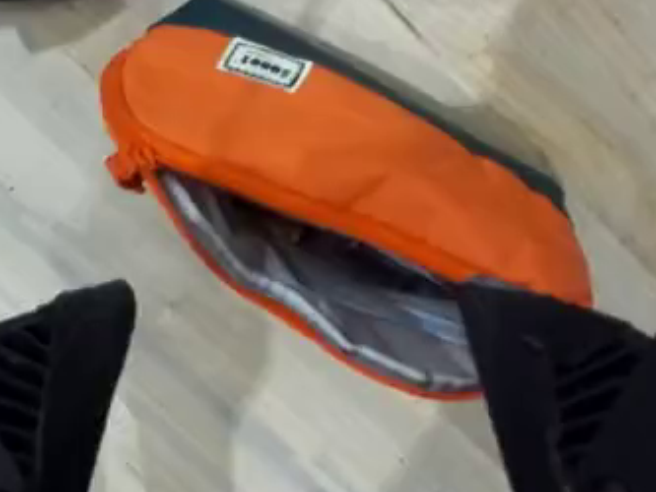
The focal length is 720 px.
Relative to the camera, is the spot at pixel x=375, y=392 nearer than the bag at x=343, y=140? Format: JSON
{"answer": false}
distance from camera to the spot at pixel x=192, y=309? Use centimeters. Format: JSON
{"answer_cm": 42.3}
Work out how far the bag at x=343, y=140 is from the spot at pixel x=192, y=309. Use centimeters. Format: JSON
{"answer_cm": 17.4}
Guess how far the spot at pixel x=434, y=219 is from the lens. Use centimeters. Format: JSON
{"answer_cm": 29.0}
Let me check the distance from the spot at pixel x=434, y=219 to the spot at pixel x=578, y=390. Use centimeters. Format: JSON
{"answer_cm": 15.6}
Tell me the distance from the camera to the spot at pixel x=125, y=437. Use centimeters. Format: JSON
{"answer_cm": 47.6}
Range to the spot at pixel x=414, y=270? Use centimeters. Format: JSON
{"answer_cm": 34.1}
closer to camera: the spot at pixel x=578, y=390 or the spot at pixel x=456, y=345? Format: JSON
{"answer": "spot at pixel x=578, y=390"}
